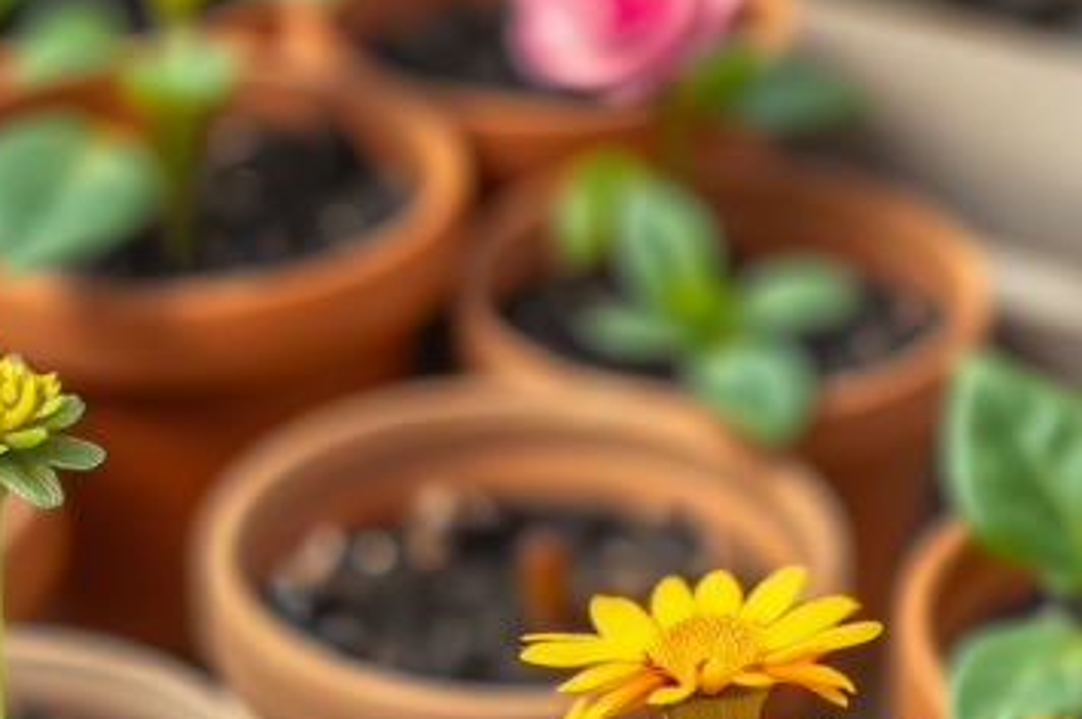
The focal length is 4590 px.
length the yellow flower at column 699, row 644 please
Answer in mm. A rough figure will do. 45 mm
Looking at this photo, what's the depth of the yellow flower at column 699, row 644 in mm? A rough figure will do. 595 mm
